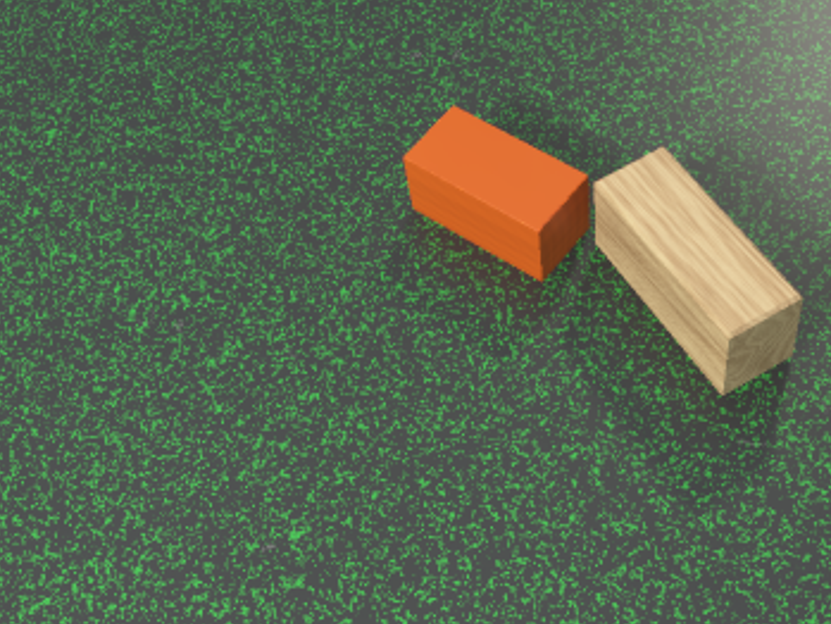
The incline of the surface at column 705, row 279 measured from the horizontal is 1 deg.
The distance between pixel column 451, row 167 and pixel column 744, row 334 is 3.8 inches.
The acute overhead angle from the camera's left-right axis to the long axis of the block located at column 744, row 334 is 61 deg.
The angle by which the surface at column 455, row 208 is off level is 90 deg.
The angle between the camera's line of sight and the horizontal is 56 deg.
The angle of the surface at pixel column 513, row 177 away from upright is 90 deg.
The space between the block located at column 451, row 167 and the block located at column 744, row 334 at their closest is 0.2 inches.
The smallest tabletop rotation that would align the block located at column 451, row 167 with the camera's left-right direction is 39 deg.
